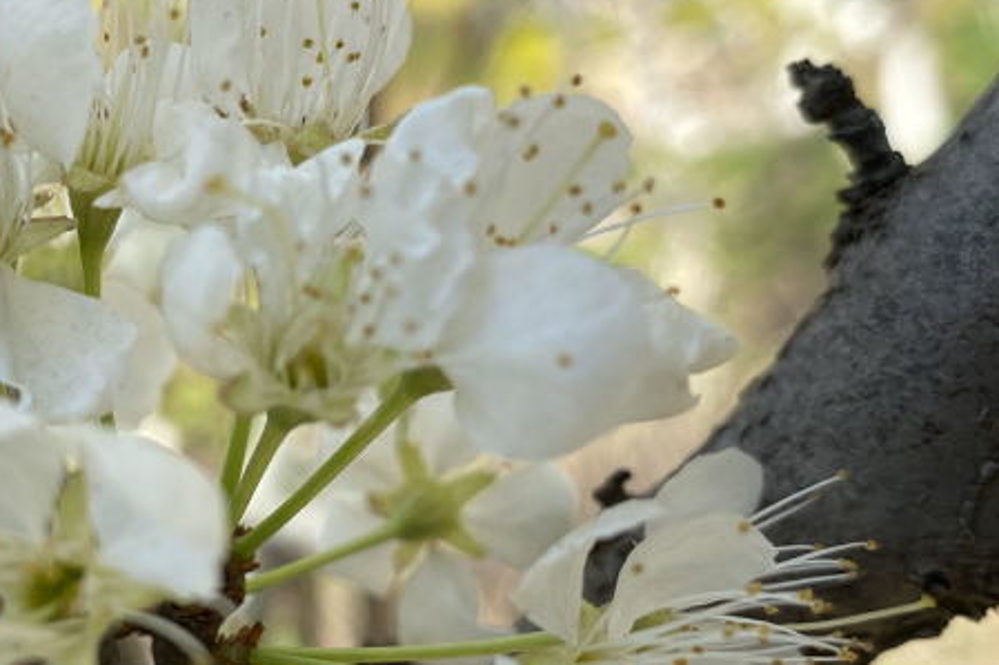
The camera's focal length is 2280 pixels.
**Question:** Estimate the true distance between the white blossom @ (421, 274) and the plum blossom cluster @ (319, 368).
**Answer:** Roughly 0.8 centimeters.

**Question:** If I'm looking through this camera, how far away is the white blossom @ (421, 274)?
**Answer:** Roughly 7.8 centimeters.

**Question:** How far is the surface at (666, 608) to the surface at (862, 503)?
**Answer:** Roughly 1.3 centimeters.

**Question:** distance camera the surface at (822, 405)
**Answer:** Roughly 9.7 centimeters.

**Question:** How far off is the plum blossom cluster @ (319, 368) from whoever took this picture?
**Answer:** Roughly 8.5 centimeters.

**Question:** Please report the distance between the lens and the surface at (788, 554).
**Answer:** Roughly 9.7 centimeters.

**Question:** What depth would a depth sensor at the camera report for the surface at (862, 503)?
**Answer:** Roughly 9.6 centimeters.

